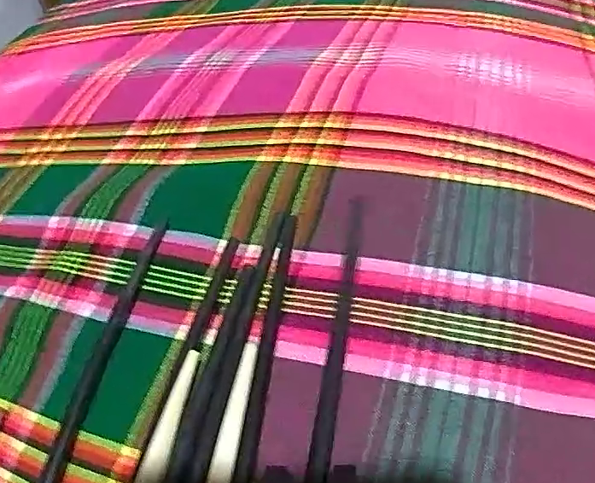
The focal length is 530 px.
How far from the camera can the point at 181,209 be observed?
190 mm

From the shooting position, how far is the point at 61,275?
0.18 metres

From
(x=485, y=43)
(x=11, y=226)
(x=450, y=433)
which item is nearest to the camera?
(x=450, y=433)

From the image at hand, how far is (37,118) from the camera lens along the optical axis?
27.0 centimetres

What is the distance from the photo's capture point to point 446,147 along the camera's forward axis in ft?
0.62

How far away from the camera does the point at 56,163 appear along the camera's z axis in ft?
0.76

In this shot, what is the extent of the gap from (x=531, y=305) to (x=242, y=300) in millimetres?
86

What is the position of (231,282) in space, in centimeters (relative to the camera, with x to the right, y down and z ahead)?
(-2.1, 1.3, 16.5)

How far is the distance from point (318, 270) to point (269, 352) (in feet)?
0.10

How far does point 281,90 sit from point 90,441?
16.7cm

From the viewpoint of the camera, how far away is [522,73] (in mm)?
226

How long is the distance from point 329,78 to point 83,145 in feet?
0.39

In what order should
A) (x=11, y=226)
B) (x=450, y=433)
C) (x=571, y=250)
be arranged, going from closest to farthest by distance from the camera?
(x=450, y=433)
(x=571, y=250)
(x=11, y=226)

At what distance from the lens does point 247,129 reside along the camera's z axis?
0.22 metres

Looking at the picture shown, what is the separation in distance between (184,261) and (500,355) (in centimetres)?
10.4

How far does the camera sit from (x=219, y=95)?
24.1 centimetres

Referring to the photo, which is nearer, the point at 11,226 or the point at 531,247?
the point at 531,247

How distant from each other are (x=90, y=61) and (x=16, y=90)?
0.05 metres

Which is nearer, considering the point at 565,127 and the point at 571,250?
the point at 571,250

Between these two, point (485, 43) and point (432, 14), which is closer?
point (485, 43)

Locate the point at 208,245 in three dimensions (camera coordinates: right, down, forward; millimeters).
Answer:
(-30, 1, 176)

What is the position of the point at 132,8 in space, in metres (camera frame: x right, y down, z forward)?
(-0.129, -0.194, 0.381)

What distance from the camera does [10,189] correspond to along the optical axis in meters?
0.23
